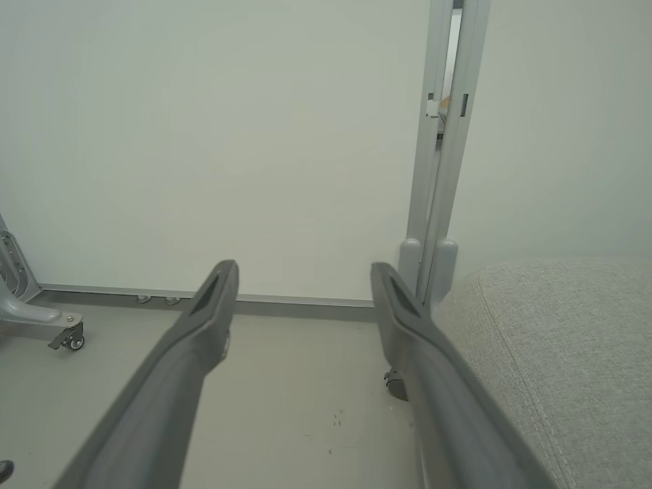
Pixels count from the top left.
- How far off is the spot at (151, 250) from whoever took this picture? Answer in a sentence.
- Seen from the camera, the spot at (151, 250) lies at a depth of 28.9 inches.
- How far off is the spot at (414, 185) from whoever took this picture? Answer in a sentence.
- Seen from the camera, the spot at (414, 185) lies at a depth of 24.9 inches.
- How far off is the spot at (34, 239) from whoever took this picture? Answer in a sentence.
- Seen from the camera, the spot at (34, 239) lies at a depth of 29.2 inches.
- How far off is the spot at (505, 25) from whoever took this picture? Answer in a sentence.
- Seen from the camera, the spot at (505, 25) lies at a depth of 20.0 inches.
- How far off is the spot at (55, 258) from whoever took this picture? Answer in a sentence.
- Seen from the camera, the spot at (55, 258) lies at a depth of 30.1 inches.
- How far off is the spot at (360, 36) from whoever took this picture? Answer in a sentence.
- Seen from the camera, the spot at (360, 36) lies at a depth of 20.6 inches.
